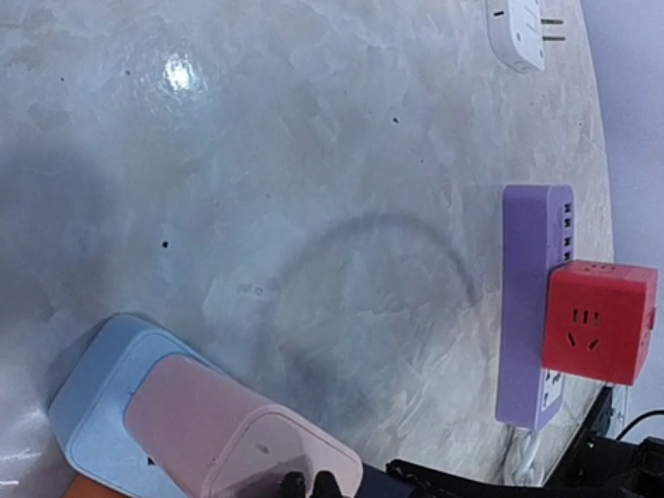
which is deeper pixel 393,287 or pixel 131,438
pixel 393,287

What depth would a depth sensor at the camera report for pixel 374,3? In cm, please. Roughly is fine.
21

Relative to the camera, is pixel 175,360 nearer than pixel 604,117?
Yes

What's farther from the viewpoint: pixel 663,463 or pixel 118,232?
pixel 663,463

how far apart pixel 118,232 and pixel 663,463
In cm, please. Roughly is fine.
50

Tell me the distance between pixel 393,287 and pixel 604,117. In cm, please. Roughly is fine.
38

